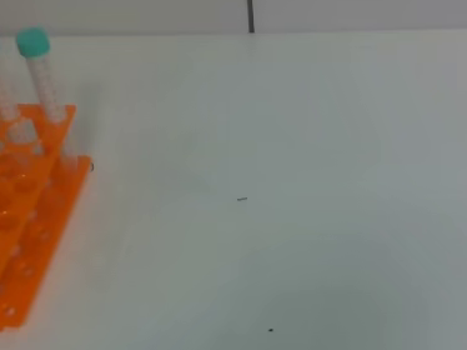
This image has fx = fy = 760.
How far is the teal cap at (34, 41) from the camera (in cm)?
47.5
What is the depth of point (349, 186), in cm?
55.8
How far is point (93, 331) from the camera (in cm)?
48.8
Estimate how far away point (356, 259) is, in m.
0.51
